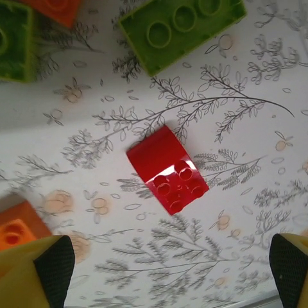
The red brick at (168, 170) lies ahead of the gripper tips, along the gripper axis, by 6cm.
